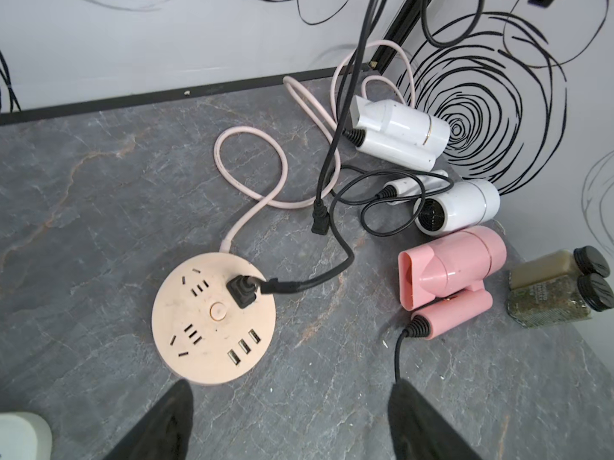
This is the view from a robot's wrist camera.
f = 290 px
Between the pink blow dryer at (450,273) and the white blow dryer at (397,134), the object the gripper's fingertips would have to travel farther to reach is the white blow dryer.
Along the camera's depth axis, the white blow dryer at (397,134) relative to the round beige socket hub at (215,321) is farther.
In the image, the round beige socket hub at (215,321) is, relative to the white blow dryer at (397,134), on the left.
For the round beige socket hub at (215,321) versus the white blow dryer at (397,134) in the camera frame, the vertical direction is down.
